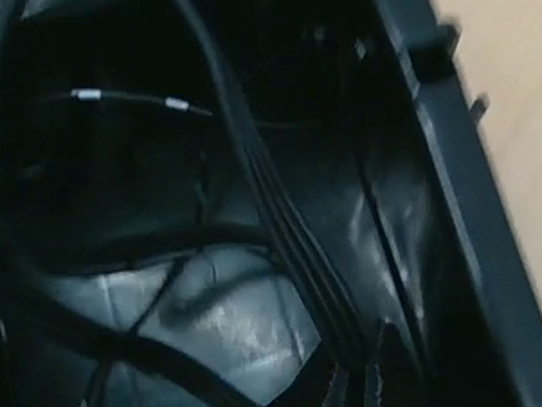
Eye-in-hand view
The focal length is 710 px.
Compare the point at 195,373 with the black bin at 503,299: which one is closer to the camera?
the black bin at 503,299
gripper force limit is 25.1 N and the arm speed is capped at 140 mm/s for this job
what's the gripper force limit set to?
the gripper force limit is 25.1 N.
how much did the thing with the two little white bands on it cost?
can't tell, a photo doesn't show what it cost.
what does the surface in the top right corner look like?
it's a plain, light tan or beige surface.
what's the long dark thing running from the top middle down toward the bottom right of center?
a bundle of black cables
